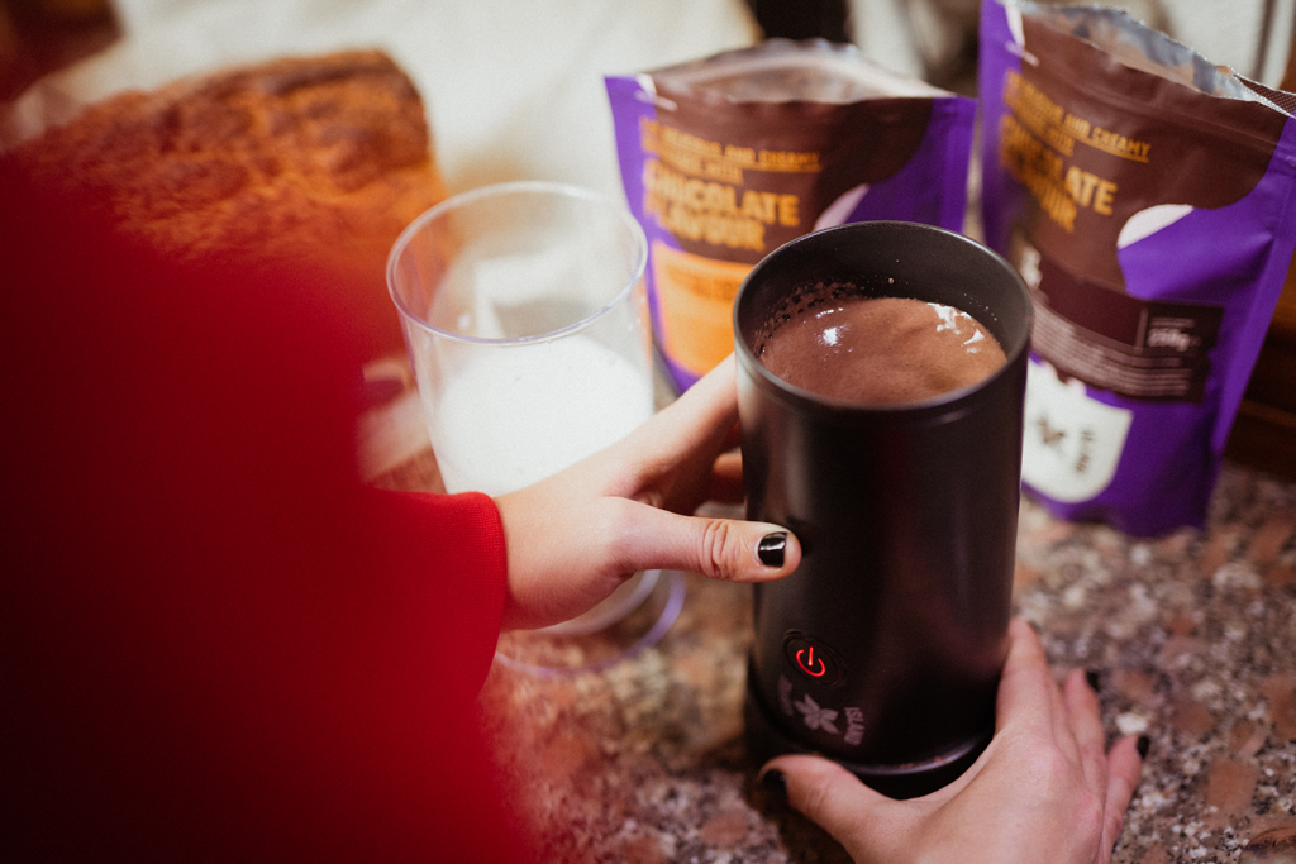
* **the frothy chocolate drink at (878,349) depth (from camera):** 14.4 in
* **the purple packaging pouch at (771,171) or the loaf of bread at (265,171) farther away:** the loaf of bread
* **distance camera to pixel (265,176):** 22.1 in
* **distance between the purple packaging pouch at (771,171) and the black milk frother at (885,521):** 7.1 in
